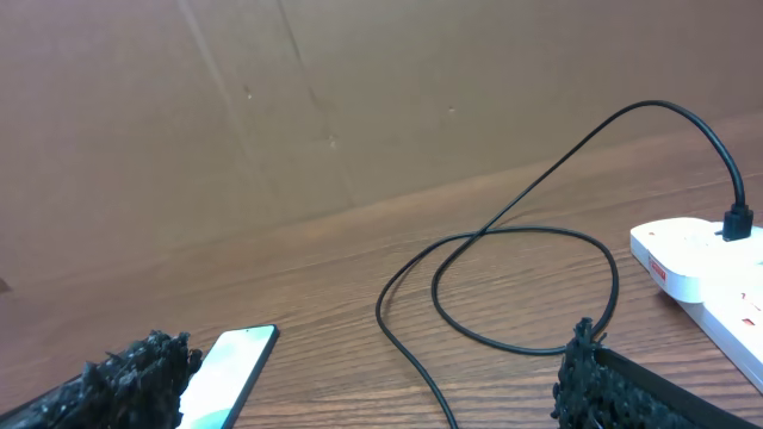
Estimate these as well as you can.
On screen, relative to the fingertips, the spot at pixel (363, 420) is lower.
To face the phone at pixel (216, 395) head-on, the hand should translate 150 millimeters left and 229 millimeters down.
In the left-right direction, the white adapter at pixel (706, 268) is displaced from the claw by 214 millimeters right.
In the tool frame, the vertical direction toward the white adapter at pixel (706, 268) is down.
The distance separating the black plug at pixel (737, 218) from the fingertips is 284 millimeters.
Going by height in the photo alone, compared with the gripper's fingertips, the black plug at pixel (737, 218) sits higher.
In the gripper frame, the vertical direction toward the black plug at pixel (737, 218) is down.
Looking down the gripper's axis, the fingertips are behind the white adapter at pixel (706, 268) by 143 millimeters.
